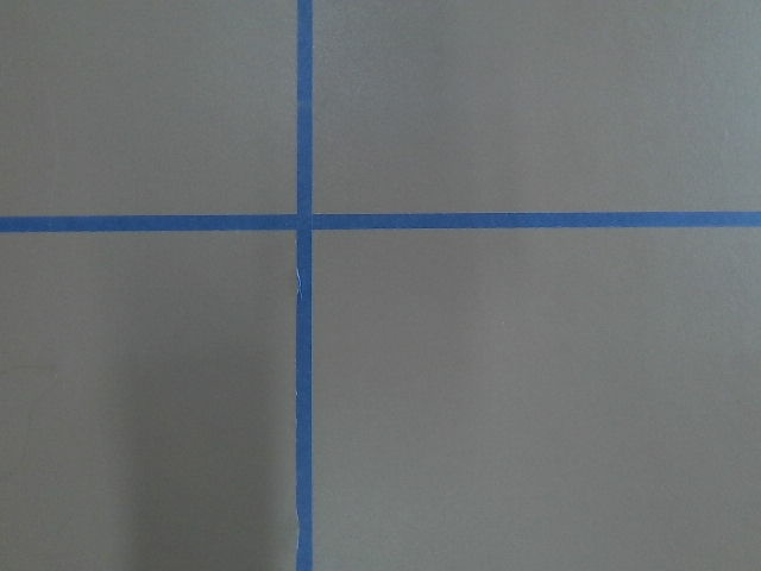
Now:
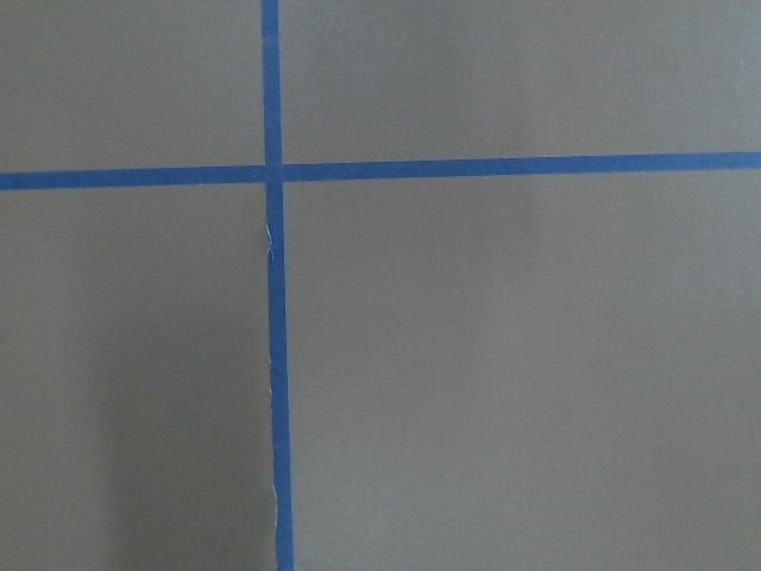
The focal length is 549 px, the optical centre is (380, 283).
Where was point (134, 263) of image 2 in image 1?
[175, 300]
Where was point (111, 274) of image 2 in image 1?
[153, 309]
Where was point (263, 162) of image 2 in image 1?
[295, 212]
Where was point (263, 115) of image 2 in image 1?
[296, 170]
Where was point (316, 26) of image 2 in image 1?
[346, 93]
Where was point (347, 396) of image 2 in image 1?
[366, 427]
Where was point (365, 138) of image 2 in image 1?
[387, 192]
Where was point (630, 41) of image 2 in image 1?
[626, 111]
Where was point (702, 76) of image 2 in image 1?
[690, 143]
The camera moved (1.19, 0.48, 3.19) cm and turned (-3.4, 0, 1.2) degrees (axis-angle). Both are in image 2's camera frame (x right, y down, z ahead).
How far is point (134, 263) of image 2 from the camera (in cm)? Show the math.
In image 1: (175, 300)
Lens distortion: small
Without the rotation = (175, 300) rotated by (3.4, 0, -1.2) degrees = (175, 272)
Disparity in x = 175 - 134 = 41 px
Pixels from centre = 175 - 380 = -205 px
Depth = (focal length * move right - pixels from centre * move ahead) / disparity = (549 * 1.19 - (-205) * 3.19) / 41 = (653.31 - (-653.95)) / 41 = 1307.26 / 41 = 31.9 cm
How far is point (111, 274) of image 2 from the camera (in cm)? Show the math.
In image 1: (153, 309)
Lens distortion: small
Without the rotation = (153, 309) rotated by (3.4, 0, -1.2) degrees = (154, 281)
Disparity in x = 154 - 111 = 43 px
Pixels from centre = 154 - 380 = -226 px
Depth = (focal length * move right - pixels from centre * move ahead) / disparity = (549 * 1.19 - (-226) * 3.19) / 43 = (653.31 - (-720.94)) / 43 = 1374.25 / 43 = 32.0 cm
